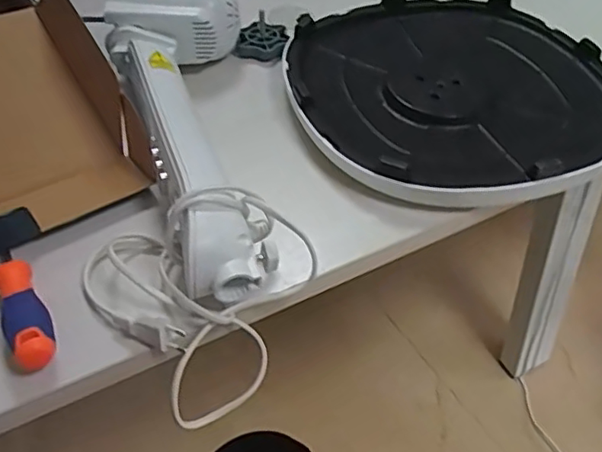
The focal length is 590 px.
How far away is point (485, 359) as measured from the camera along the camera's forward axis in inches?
52.88

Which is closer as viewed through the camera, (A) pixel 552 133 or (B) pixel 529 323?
(A) pixel 552 133

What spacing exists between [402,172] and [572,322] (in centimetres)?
99.5

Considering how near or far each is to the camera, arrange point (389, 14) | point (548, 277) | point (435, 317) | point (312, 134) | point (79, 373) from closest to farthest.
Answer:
point (79, 373) < point (312, 134) < point (389, 14) < point (548, 277) < point (435, 317)

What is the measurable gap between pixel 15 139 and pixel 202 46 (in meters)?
0.24

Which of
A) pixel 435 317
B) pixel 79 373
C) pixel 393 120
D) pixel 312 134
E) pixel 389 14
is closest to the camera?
pixel 79 373

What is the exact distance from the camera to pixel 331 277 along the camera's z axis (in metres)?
0.54

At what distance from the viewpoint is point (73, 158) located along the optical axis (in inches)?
25.04

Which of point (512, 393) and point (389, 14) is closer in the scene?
point (389, 14)

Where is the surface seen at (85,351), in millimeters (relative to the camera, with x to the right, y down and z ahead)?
(-165, 96, 480)

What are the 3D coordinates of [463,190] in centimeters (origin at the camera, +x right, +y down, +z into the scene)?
(15.9, -3.5, 56.7)

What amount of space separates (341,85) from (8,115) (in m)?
0.38

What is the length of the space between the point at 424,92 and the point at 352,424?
80.6cm

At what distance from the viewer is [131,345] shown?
490 mm

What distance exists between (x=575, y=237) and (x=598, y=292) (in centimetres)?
63.9

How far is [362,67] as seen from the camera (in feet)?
2.46

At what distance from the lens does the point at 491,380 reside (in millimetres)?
1315

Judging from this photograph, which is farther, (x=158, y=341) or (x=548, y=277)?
(x=548, y=277)

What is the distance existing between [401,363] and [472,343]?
0.573ft

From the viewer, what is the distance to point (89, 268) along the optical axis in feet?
1.73

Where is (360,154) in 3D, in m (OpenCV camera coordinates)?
(0.060, -0.071, 0.582)

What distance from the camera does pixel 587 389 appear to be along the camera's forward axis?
51.85 inches

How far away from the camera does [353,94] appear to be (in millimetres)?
725
